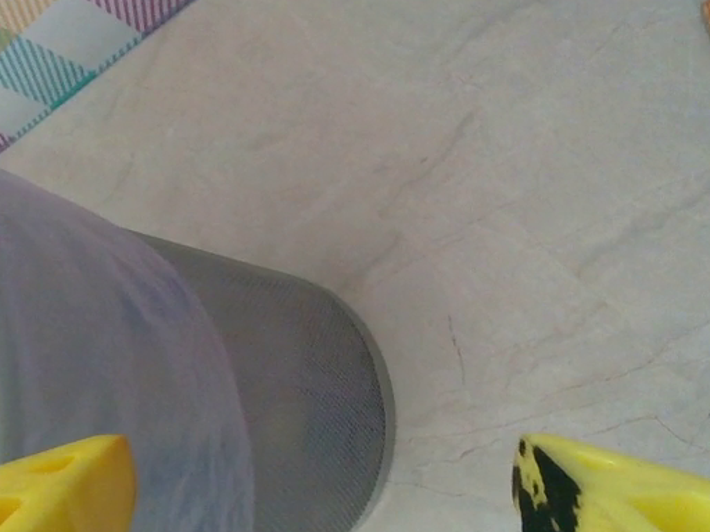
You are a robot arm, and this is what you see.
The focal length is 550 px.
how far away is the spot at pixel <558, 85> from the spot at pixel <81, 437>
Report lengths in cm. 33.1 cm
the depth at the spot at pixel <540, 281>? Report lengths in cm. 34.2 cm
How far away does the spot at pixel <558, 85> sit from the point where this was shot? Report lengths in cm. 35.1 cm
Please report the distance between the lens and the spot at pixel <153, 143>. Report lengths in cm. 53.2 cm
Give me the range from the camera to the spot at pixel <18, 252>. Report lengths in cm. 14.4 cm
